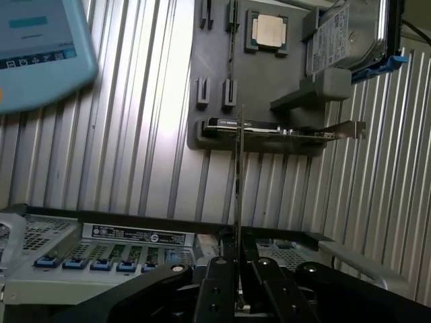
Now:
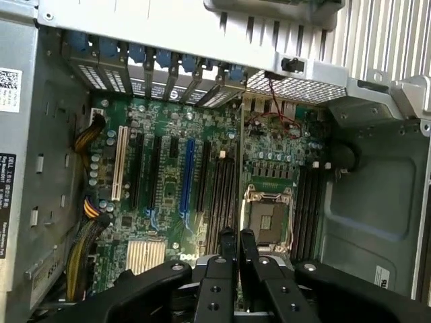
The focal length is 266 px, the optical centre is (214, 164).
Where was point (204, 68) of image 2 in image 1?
hidden
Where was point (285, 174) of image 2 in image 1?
hidden
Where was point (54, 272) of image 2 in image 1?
out of view
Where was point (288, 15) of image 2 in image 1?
[272, 148]
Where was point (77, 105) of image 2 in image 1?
hidden
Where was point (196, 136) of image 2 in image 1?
hidden
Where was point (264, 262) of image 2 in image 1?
on the gripper
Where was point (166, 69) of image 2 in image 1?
hidden
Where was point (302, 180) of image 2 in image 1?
hidden
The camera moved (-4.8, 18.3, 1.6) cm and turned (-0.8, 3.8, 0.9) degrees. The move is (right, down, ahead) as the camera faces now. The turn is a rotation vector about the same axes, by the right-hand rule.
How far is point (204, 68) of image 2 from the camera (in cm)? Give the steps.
Match in image 1: hidden, so can't triangulate
Depth by eye ~ 22.5 cm
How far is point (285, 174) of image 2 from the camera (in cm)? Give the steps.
Match in image 1: hidden, so can't triangulate
Depth by eye ~ 36.4 cm
